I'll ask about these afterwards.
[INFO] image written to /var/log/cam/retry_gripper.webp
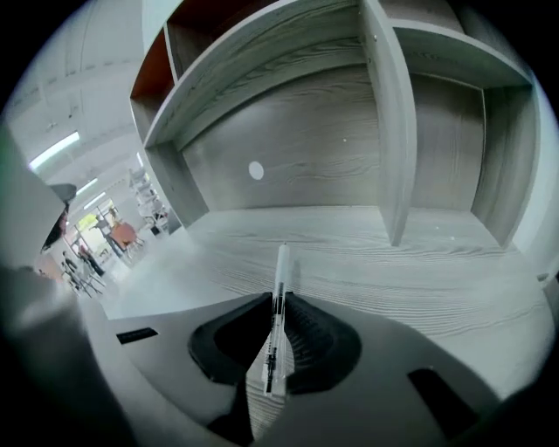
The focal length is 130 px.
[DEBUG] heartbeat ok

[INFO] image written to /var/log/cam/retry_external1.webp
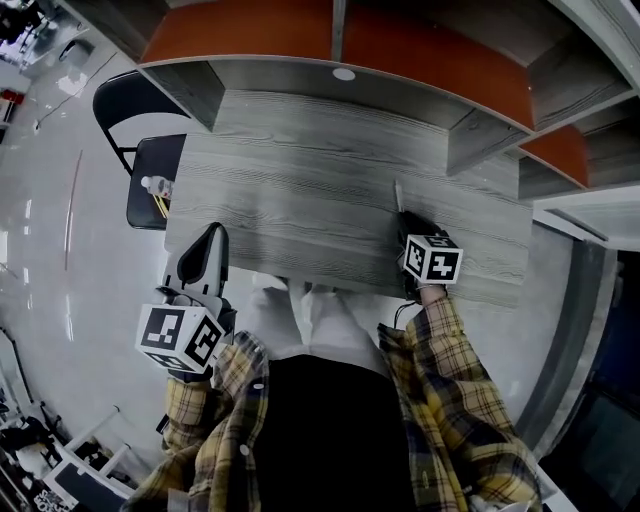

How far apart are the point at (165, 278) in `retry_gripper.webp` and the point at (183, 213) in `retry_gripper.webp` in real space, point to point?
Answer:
roughly 28cm
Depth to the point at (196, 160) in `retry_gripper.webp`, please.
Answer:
40cm from the camera.
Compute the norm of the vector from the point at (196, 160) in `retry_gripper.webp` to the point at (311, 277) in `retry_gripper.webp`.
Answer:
Looks like 52cm.
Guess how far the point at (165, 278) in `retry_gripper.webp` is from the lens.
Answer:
I'd estimate 25cm.
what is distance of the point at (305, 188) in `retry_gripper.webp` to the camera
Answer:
Depth: 32cm.
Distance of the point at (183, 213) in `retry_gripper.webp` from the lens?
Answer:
44cm.
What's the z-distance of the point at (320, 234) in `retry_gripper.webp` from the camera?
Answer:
Estimated at 24cm.
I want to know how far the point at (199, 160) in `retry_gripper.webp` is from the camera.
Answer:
The point at (199, 160) in `retry_gripper.webp` sits about 39cm away.
